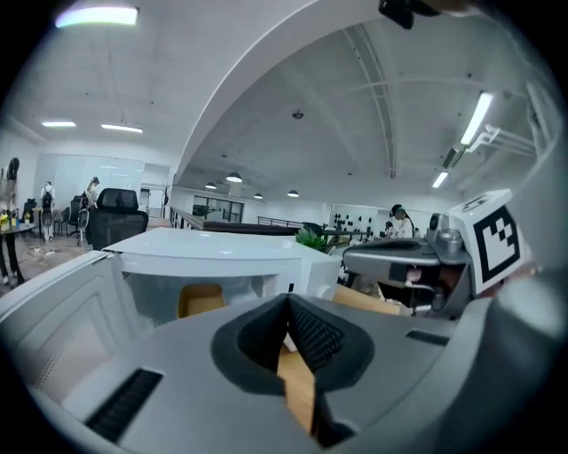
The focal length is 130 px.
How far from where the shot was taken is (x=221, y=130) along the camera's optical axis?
2787 millimetres

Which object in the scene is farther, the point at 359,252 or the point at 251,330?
the point at 359,252

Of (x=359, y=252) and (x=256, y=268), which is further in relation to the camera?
(x=256, y=268)

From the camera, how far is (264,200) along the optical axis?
209.88 inches

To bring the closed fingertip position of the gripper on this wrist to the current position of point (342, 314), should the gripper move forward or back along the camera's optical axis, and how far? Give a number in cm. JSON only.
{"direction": "back", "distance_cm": 4.2}

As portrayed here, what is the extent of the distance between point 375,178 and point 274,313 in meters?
5.599

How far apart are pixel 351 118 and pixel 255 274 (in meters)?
3.271

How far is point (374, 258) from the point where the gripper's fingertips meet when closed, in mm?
84

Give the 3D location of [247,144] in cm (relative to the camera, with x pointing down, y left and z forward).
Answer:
(-241.1, 106.2, 346.3)

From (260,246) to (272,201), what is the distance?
201.72 inches

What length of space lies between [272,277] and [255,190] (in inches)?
210.56

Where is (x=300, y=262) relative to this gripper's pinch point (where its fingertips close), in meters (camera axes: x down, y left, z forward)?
(0.018, -0.026, 0.152)

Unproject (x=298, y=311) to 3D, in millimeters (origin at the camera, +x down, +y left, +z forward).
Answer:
(62, -11, 89)

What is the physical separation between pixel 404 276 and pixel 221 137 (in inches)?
169.59

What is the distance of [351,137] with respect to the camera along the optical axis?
8.776 feet

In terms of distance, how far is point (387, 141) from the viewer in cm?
234.0

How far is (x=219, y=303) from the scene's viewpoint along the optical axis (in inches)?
13.54

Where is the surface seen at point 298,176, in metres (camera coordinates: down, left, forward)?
(-2.000, -0.582, 4.966)

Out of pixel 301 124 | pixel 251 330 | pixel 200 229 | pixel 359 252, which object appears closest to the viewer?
pixel 251 330

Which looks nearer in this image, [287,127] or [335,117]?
[335,117]

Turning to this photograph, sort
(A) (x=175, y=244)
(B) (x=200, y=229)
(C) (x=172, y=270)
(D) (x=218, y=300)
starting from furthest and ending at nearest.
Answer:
1. (B) (x=200, y=229)
2. (D) (x=218, y=300)
3. (A) (x=175, y=244)
4. (C) (x=172, y=270)

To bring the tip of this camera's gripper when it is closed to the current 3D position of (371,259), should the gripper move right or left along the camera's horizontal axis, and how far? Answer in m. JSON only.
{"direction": "right", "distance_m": 0.079}

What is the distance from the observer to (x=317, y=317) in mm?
70

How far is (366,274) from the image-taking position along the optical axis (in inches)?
4.71

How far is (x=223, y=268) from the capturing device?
0.195 meters

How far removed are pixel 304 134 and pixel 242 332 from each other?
371.4 cm

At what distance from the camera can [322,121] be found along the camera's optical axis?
2371 mm
